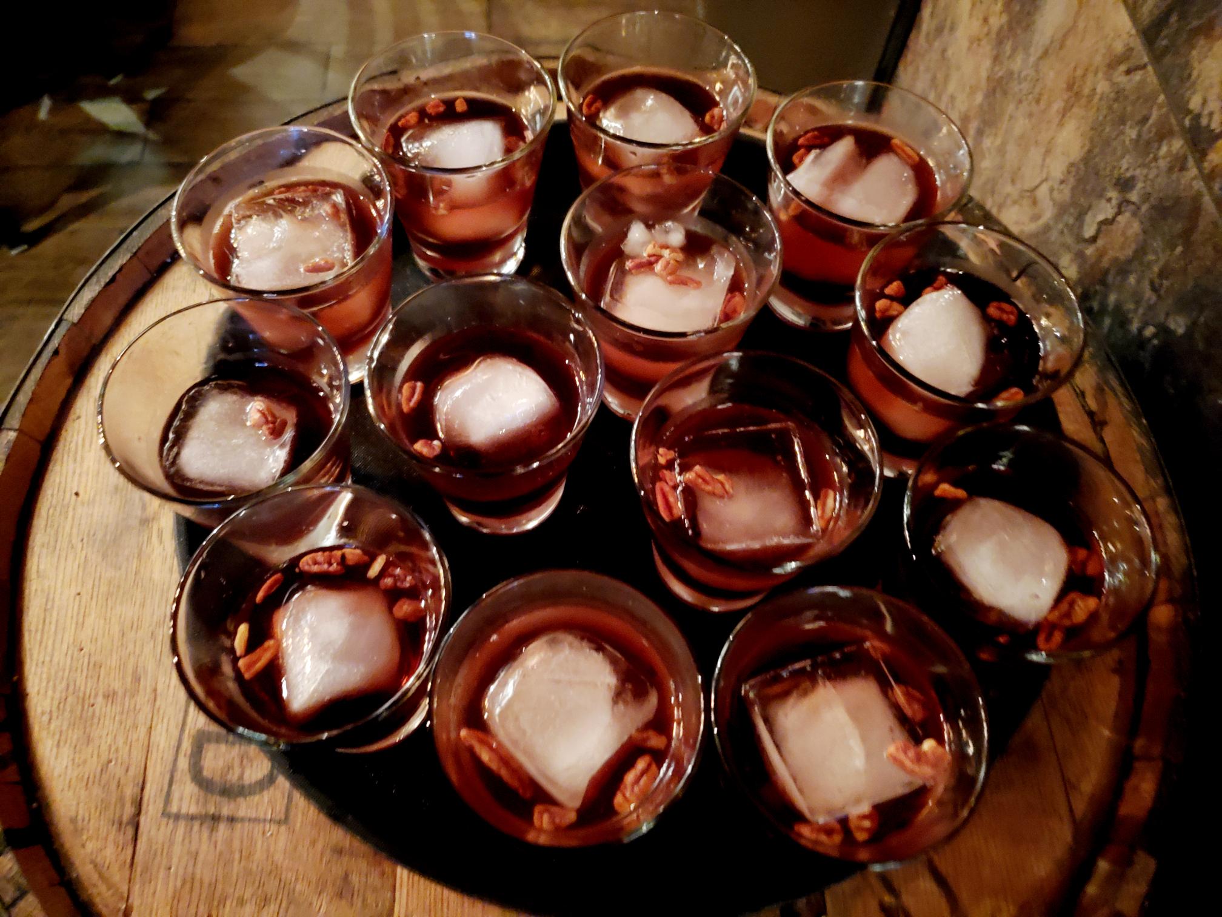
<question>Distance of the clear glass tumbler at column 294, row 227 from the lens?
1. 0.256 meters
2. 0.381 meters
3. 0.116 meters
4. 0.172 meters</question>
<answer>2. 0.381 meters</answer>
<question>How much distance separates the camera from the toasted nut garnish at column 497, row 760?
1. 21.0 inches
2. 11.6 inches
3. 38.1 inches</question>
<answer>2. 11.6 inches</answer>
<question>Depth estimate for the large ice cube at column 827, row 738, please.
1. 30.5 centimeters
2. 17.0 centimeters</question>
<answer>1. 30.5 centimeters</answer>
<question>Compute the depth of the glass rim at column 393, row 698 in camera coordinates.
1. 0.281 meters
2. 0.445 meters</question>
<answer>1. 0.281 meters</answer>
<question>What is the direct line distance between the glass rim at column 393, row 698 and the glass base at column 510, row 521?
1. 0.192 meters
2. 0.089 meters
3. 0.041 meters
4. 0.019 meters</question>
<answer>2. 0.089 meters</answer>
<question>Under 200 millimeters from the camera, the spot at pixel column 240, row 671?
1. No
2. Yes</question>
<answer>1. No</answer>
